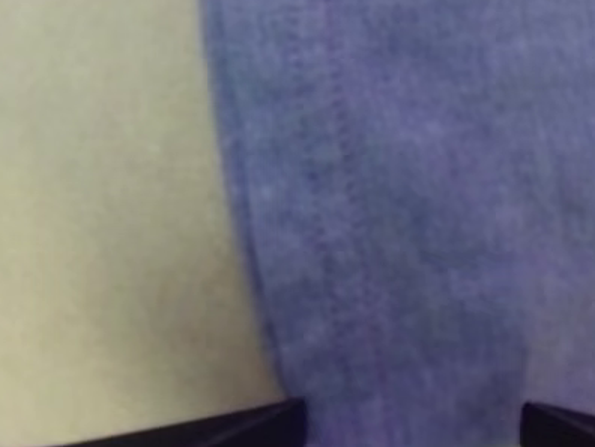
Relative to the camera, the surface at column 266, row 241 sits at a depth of 4.3in.
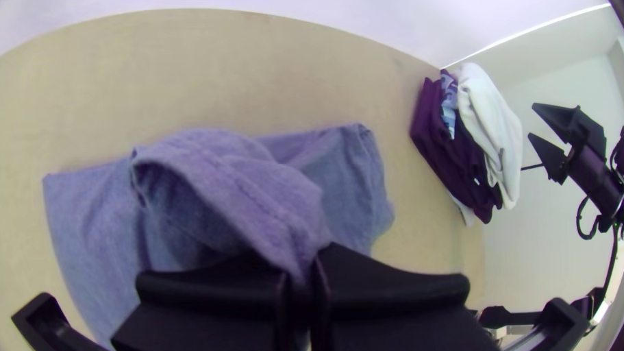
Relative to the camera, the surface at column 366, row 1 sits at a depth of 16.2in.
